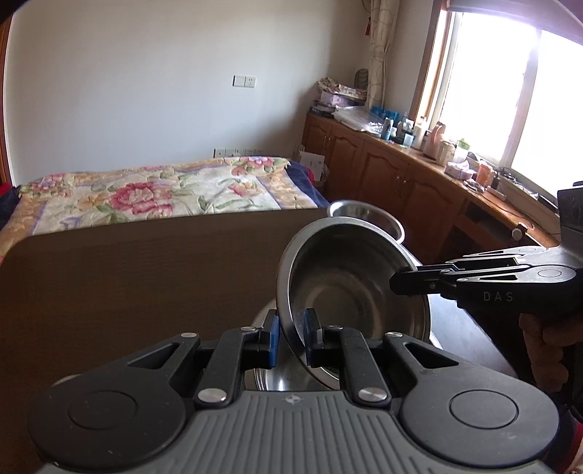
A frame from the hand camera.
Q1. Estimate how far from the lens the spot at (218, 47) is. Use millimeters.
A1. 1418

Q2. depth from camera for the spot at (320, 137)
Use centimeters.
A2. 193.7

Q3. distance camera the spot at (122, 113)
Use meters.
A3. 1.400

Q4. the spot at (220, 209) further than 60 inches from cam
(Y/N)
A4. N

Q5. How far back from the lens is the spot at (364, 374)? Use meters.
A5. 0.069

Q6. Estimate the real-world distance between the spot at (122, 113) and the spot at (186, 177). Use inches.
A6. 38.7

